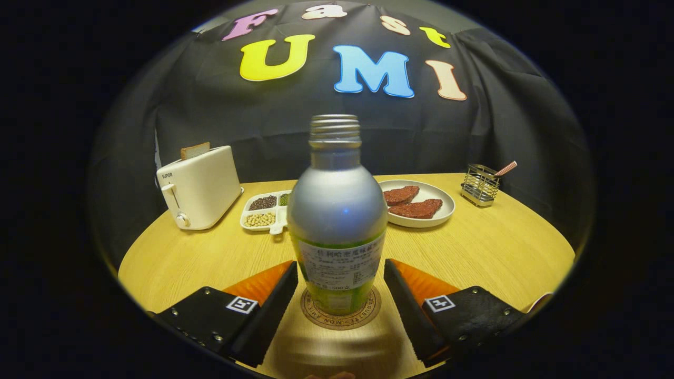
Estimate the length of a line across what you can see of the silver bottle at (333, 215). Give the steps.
Actual span ≈ 5.2 cm
Opposite edges: (287, 215), (387, 215)
Span in the image = 387 − 287 = 100 px
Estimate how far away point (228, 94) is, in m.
0.410
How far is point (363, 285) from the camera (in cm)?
10.4
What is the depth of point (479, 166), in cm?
36.1
